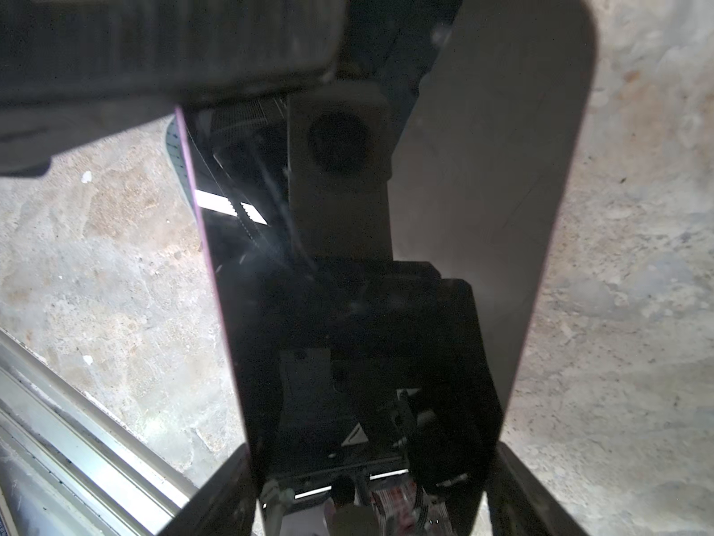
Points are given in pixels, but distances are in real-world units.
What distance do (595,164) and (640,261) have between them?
4.0 centimetres

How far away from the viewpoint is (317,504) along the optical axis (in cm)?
8.9

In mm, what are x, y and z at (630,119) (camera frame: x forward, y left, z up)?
(115, -105, 52)

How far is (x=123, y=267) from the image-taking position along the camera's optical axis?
0.626 feet

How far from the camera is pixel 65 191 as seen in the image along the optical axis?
0.668 feet

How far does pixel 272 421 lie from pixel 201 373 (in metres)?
0.122

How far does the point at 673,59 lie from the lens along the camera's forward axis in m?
0.112

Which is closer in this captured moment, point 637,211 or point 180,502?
point 637,211

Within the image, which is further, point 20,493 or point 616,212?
point 20,493

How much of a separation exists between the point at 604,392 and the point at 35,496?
1.243ft

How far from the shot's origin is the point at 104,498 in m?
0.201

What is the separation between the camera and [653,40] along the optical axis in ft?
0.372

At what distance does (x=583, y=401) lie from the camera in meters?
0.120

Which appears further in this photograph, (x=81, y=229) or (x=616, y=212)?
(x=81, y=229)

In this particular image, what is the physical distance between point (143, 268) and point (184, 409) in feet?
0.276

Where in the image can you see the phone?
[369, 302]

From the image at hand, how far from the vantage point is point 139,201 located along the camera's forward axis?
18.6 centimetres

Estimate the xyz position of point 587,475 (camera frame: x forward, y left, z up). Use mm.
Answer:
(119, -99, -83)
